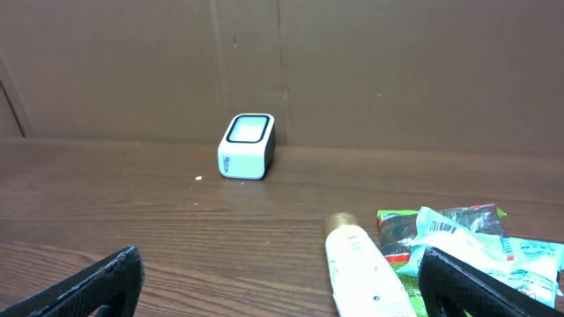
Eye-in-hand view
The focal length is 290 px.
The side-to-side move that centers the gripper on the packet at (520, 261) is 19.4 centimeters right.
In the comparison of the gold cap and the white tube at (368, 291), the gripper's nearest is the white tube.
In the pointing direction, the distance still to close between the jaws and the packet at (520, 261) is 10.3 centimeters.
